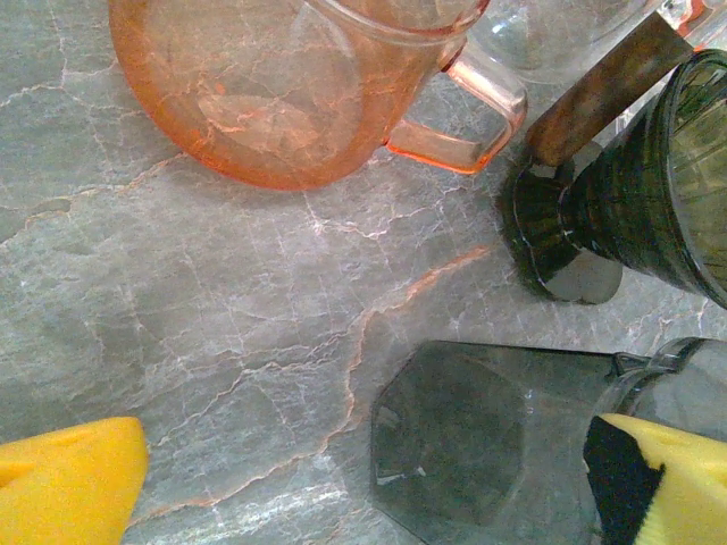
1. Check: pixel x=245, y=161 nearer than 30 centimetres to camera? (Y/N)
Y
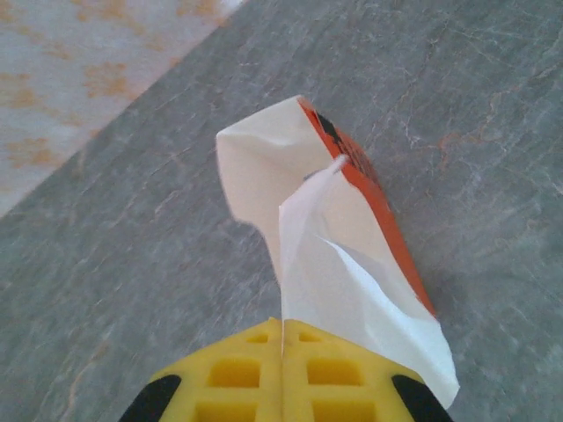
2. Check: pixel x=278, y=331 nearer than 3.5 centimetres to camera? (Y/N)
N
